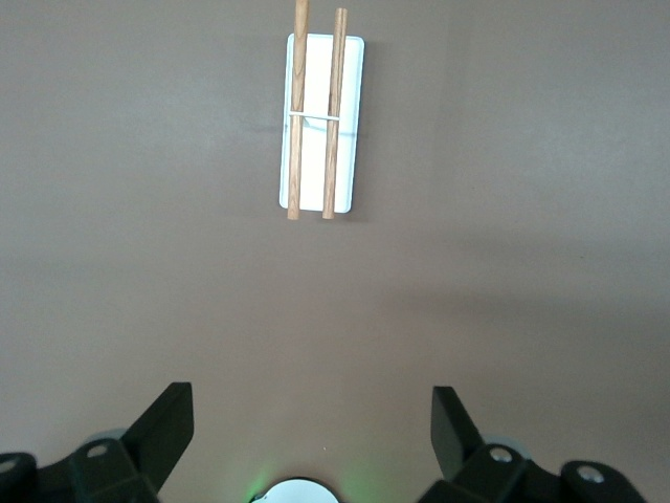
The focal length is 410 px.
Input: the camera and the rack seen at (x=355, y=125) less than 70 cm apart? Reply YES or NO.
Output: YES
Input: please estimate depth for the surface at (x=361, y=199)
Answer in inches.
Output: 23.6
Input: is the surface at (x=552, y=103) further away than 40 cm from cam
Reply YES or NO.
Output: YES
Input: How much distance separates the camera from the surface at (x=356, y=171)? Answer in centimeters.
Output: 59.2
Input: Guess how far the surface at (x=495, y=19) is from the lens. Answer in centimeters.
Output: 54.3
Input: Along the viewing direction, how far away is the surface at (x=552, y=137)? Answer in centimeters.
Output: 56.7
